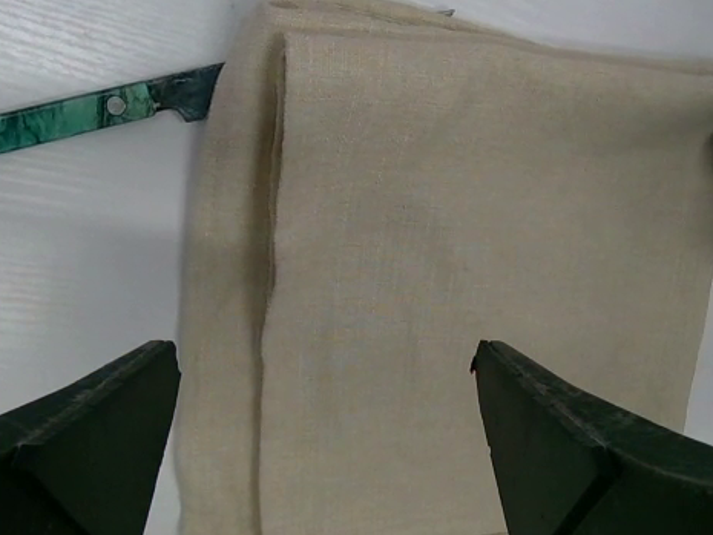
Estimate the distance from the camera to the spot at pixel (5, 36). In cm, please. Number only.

19.4

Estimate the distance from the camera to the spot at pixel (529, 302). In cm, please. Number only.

28.6

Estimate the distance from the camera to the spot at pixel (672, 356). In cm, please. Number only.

32.5

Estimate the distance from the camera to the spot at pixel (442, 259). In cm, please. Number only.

26.7

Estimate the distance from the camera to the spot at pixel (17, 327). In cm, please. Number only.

21.7

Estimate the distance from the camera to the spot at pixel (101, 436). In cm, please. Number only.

10.6

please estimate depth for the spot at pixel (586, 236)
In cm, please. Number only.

28.6

